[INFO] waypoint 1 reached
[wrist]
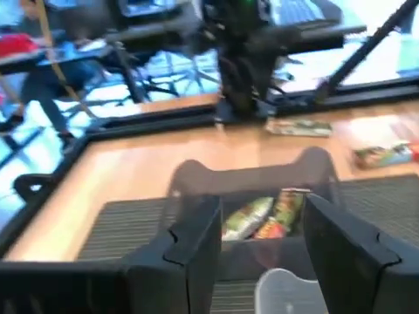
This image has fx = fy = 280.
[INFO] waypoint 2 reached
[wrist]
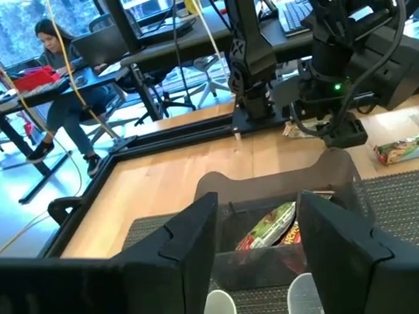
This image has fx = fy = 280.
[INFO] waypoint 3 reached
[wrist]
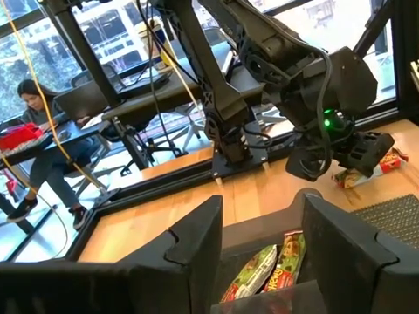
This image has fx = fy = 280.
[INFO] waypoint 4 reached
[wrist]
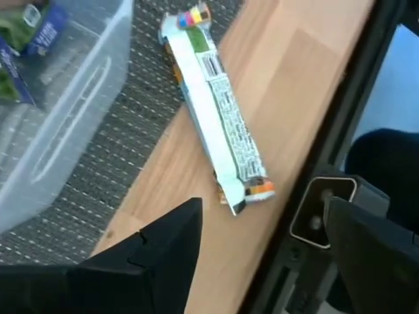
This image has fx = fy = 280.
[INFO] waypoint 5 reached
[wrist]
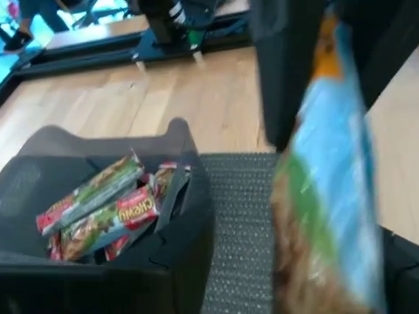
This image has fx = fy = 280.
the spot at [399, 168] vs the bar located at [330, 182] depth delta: 0.180 m
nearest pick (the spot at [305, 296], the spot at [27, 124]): the spot at [305, 296]
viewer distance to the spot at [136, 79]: 0.488 m
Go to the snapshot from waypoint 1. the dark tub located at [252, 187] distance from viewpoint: 0.405 m
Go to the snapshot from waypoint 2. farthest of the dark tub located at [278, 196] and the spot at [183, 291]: the dark tub located at [278, 196]
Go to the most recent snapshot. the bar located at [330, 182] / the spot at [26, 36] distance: 2.982 m
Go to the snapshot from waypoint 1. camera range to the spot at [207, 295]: 0.081 m
